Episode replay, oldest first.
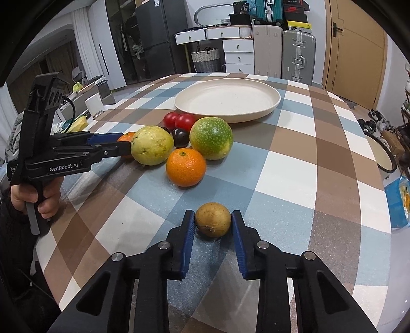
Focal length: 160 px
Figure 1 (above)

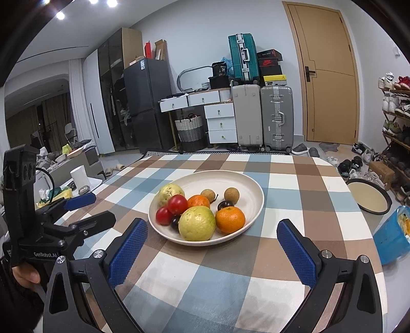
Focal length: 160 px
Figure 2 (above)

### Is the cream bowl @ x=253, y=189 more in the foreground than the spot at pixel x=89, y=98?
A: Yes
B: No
A

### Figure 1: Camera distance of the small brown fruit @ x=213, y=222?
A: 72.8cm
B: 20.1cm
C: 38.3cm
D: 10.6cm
D

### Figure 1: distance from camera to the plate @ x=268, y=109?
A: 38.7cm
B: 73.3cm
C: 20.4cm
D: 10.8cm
C

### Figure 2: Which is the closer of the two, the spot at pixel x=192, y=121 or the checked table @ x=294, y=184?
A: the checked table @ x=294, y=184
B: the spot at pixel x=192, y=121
A

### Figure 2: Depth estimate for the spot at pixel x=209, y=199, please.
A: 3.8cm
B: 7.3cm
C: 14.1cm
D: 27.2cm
D

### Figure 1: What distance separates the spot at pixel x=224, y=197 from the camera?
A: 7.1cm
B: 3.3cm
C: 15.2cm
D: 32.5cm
C

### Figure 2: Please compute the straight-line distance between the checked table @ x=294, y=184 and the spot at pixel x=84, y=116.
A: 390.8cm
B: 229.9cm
A

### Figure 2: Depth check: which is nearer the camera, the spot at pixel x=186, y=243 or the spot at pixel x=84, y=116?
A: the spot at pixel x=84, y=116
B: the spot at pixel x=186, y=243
B

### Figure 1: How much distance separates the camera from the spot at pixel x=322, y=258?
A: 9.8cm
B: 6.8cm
A

